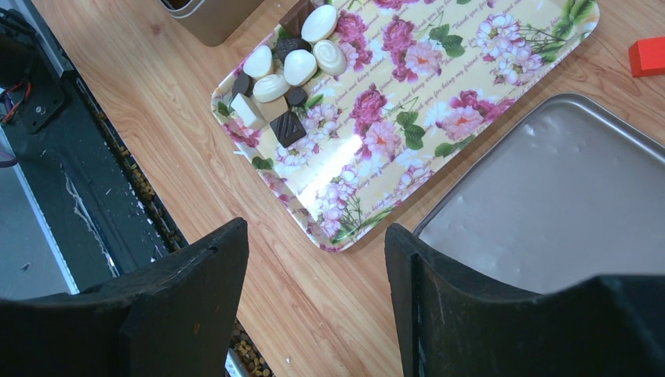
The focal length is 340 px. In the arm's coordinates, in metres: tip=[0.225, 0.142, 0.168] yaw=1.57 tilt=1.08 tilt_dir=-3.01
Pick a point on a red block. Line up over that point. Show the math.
Red block: pixel (647, 50)
Where the gripper would land: (363, 237)
Gap right in the image: about 0.216 m
Gap up in the image: about 0.135 m
Image right, in the arm's axes = (cos(yaw), sin(yaw)) = (cos(1.57), sin(1.57)) = (0.001, 1.000)
Image up, in the arm's axes = (-sin(yaw), cos(yaw)) = (-1.000, 0.001)
Move = gap right * image right + gap up * image up = 0.216 * (0.001, 1.000) + 0.135 * (-1.000, 0.001) = (-0.135, 0.216) m
New position = tip + move = (0.225, 0.142) + (-0.135, 0.216) = (0.090, 0.358) m
Length of the move = sqrt((-0.135)^2 + 0.216^2) = 0.255 m
Lined up before the move (within 0.02 m)? 0.255 >= 0.02, so no
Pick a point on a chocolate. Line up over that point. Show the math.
Chocolate: pixel (287, 127)
Where the gripper would land: (363, 237)
Gap right in the image: about -0.069 m
Gap up in the image: about 0.102 m
Image right, in the arm's axes = (cos(yaw), sin(yaw)) = (cos(1.57), sin(1.57)) = (0.001, 1.000)
Image up, in the arm's axes = (-sin(yaw), cos(yaw)) = (-1.000, 0.001)
Move = gap right * image right + gap up * image up = -0.069 * (0.001, 1.000) + 0.102 * (-1.000, 0.001) = (-0.102, -0.069) m
New position = tip + move = (0.225, 0.142) + (-0.102, -0.069) = (0.123, 0.073) m
Length of the move = sqrt((-0.102)^2 + (-0.069)^2) = 0.123 m
Lined up before the move (within 0.02 m)? 0.123 >= 0.02, so no
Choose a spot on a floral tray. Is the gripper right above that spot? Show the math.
Floral tray: pixel (448, 58)
Where the gripper would land: (363, 237)
Gap right in the image: about 0.079 m
Gap up in the image: about 0.156 m
Image right, in the arm's axes = (cos(yaw), sin(yaw)) = (cos(1.57), sin(1.57)) = (0.001, 1.000)
Image up, in the arm's axes = (-sin(yaw), cos(yaw)) = (-1.000, 0.001)
Move = gap right * image right + gap up * image up = 0.079 * (0.001, 1.000) + 0.156 * (-1.000, 0.001) = (-0.156, 0.079) m
New position = tip + move = (0.225, 0.142) + (-0.156, 0.079) = (0.069, 0.221) m
Length of the move = sqrt((-0.156)^2 + 0.079^2) = 0.175 m
Lined up (within 0.02 m)? 0.175 >= 0.02, so no
